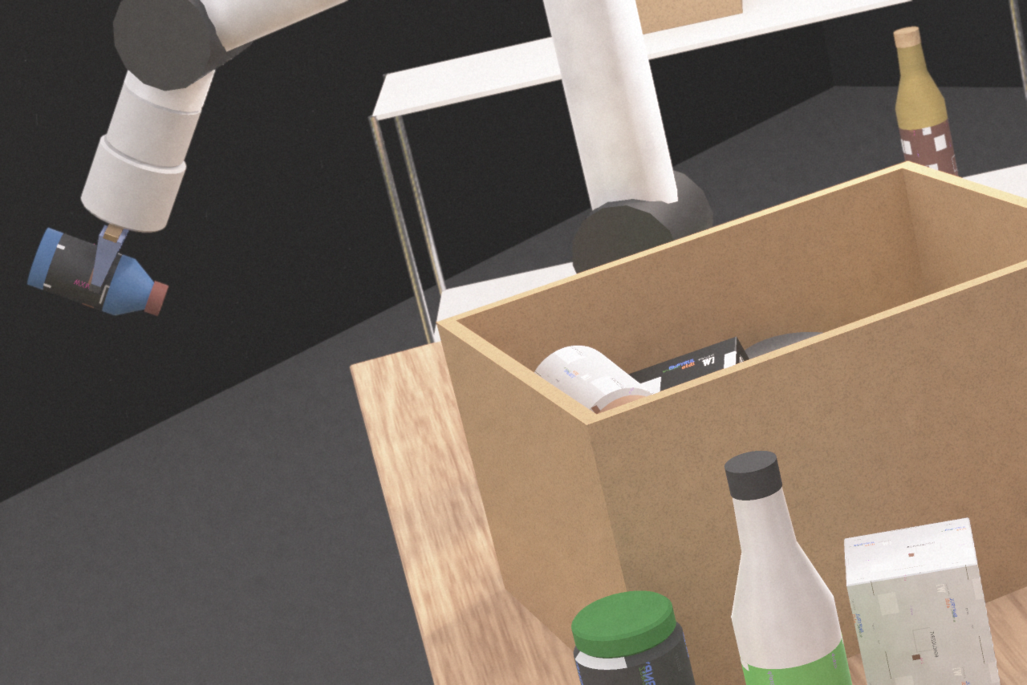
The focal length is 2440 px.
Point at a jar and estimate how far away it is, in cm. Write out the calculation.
Location: (631, 642)
Endpoints: (574, 637), (683, 637)
Apparent size = 683 - 574 = 109 px
Real size ≈ 6.7 cm
Depth = focal length × real size / apparent size = 2440 × 6.7 / 109 = 150.0 cm
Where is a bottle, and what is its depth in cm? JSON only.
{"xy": [779, 587], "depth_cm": 137.8}
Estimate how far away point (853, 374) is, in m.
1.581
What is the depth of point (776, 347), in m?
1.835
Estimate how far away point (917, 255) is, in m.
1.911
